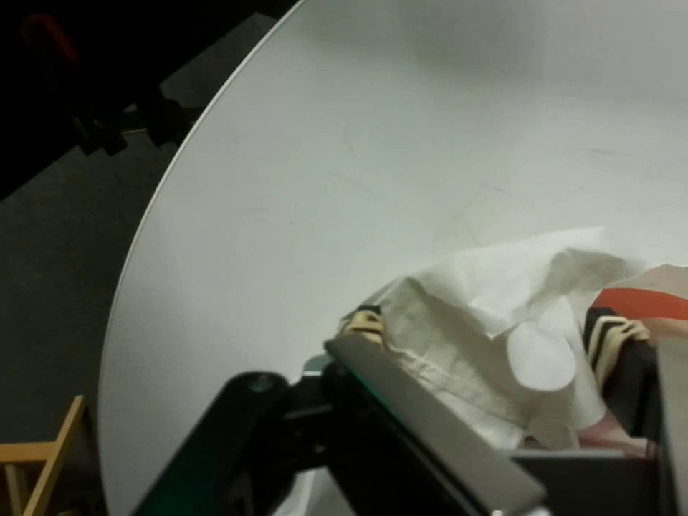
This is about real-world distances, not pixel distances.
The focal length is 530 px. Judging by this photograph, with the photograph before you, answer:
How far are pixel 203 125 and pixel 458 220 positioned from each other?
149mm

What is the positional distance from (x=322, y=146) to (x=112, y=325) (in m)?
0.191

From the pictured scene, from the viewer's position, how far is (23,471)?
1624mm

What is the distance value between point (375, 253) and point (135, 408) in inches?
8.36

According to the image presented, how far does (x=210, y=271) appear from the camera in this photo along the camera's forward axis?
0.329 meters

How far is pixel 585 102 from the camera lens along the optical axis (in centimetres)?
25.0

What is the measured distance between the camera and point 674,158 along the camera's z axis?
0.816 ft

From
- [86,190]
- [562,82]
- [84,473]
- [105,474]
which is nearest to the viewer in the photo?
[562,82]

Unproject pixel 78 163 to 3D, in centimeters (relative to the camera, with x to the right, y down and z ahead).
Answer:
(-62.3, -22.4, 130.2)

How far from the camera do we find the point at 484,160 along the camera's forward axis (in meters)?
0.269

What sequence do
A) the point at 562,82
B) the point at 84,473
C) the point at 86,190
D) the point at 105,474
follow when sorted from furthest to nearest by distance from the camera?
the point at 84,473 → the point at 86,190 → the point at 105,474 → the point at 562,82

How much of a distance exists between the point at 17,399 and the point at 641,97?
5.971 feet

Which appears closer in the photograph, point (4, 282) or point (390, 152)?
point (390, 152)

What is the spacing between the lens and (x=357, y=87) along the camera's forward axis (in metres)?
0.272

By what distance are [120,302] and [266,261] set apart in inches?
4.26

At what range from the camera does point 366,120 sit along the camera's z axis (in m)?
0.276

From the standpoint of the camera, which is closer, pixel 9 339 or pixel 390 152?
pixel 390 152

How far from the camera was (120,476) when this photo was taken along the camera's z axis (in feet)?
1.338

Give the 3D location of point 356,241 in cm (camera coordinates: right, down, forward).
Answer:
(0.7, -0.9, 30.0)

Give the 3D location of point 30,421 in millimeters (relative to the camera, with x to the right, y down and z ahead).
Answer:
(-922, 483, 1640)

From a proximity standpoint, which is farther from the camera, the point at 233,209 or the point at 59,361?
the point at 59,361

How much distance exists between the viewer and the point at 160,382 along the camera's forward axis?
36.9 centimetres

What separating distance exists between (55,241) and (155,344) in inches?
47.35
